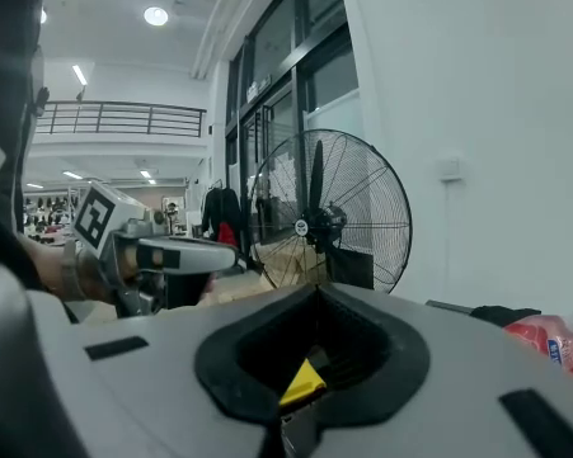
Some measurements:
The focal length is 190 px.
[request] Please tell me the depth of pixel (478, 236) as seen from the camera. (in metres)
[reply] ~0.5 meters
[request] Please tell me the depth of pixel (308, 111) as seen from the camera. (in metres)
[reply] ~1.7 meters
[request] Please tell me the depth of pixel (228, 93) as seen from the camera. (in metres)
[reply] ~3.5 meters
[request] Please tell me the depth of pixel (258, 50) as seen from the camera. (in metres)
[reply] ~2.4 meters
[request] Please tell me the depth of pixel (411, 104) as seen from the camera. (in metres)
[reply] ~0.6 meters
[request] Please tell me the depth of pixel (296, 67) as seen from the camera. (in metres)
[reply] ~1.5 meters
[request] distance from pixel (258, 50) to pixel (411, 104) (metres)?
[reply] ~3.3 meters
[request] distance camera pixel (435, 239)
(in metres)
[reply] ~0.6 meters
